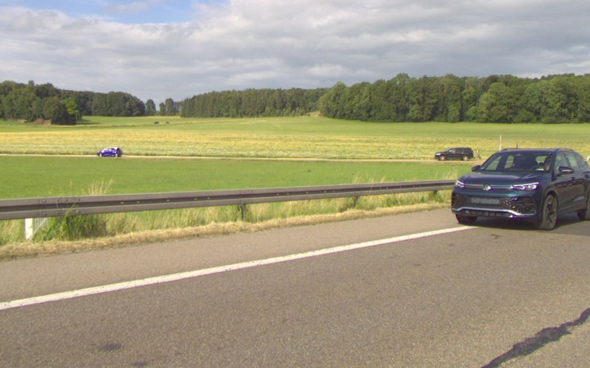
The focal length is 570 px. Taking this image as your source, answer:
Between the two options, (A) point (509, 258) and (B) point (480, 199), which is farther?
(B) point (480, 199)

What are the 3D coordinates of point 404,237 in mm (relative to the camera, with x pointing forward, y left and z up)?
(10793, -1904, -904)

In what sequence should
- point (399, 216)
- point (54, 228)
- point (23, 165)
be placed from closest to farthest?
point (54, 228) → point (399, 216) → point (23, 165)

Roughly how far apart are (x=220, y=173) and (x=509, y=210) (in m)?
46.9

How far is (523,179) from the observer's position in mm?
12156

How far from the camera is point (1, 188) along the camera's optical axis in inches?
1528

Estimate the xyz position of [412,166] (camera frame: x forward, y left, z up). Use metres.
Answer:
(73.72, -14.05, 2.16)

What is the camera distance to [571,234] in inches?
456

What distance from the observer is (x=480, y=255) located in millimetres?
8950

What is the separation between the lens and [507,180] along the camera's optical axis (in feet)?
40.5

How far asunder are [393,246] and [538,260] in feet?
6.72

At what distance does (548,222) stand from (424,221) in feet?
7.63

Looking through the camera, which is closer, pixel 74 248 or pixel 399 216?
pixel 74 248

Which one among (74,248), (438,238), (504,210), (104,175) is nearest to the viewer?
(74,248)

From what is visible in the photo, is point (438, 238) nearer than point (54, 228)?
No

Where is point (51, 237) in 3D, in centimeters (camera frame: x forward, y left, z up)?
(877, 389, -84)

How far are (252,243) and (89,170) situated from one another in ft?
177

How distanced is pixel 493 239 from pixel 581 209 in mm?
4652

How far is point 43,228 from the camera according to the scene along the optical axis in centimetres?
961

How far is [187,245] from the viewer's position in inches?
358

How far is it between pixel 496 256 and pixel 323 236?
114 inches

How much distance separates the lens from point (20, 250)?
25.7 ft

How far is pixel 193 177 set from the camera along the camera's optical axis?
50883 millimetres
